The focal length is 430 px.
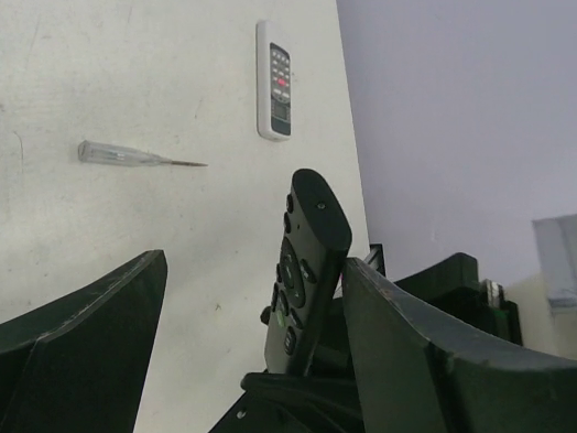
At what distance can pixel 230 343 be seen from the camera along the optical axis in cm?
44.1

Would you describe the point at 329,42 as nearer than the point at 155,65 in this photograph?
No

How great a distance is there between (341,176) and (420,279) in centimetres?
47.4

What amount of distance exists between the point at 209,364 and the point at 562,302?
0.332m

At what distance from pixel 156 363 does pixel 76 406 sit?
0.292 meters

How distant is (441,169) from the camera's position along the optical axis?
0.723 meters

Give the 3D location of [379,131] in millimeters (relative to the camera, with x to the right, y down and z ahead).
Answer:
(155, -145, 747)

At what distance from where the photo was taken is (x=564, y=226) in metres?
0.162

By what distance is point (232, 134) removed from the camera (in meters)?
0.448

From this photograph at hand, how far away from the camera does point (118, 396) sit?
106 millimetres

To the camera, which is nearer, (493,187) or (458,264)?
(458,264)

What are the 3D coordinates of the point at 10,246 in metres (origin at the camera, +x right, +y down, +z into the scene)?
(-0.170, 0.018, 0.254)

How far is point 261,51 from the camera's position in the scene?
1.586 feet

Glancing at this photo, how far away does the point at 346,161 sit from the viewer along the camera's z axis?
0.709 meters

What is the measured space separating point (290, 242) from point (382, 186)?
62.6cm

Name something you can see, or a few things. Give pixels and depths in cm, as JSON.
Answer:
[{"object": "whitish remote-like block", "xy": [273, 79], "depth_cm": 48.8}, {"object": "pale translucent pointed strip", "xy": [137, 154], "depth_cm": 32.7}]

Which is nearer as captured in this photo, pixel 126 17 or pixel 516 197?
pixel 126 17

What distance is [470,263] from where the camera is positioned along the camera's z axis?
21.2 centimetres
